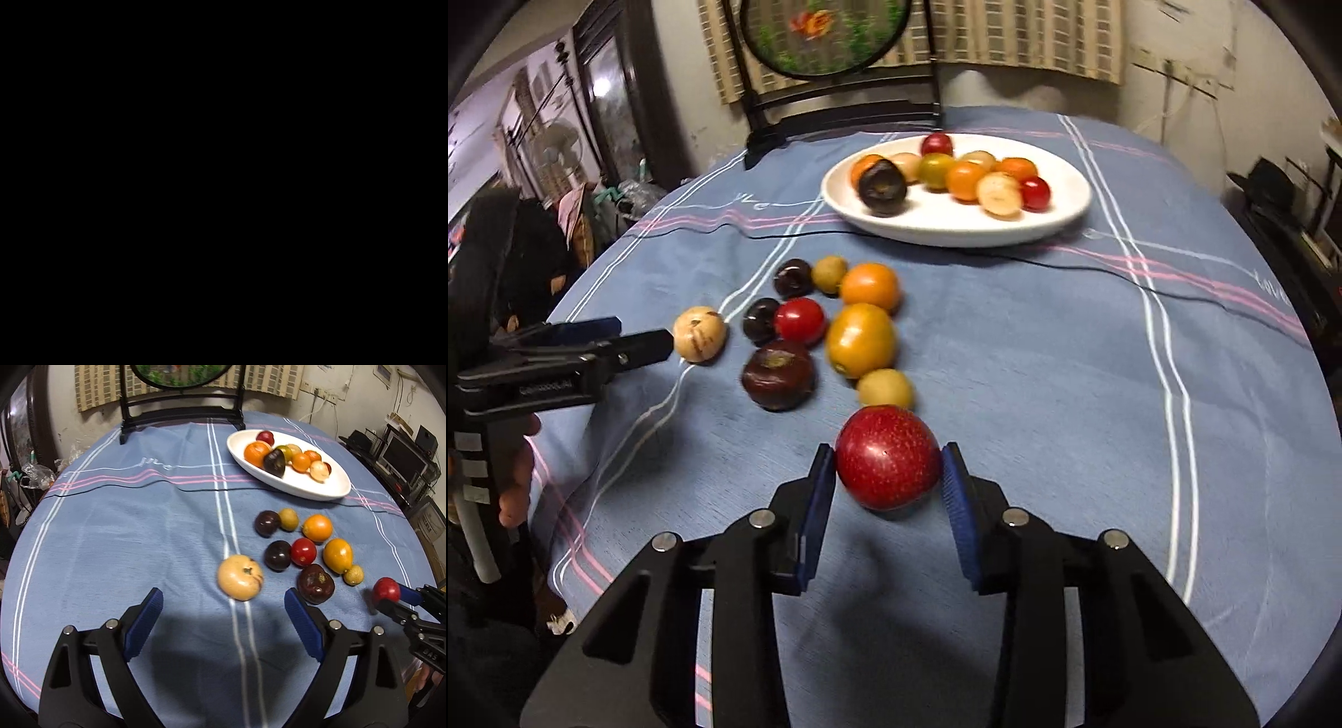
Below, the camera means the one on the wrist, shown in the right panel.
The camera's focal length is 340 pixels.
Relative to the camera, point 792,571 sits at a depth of 6.3 cm.
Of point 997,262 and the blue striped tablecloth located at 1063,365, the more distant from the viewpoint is point 997,262.
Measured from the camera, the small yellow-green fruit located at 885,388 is 15.9 cm away.
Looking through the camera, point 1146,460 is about 13.0 cm away.
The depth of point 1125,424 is 14.4 cm.
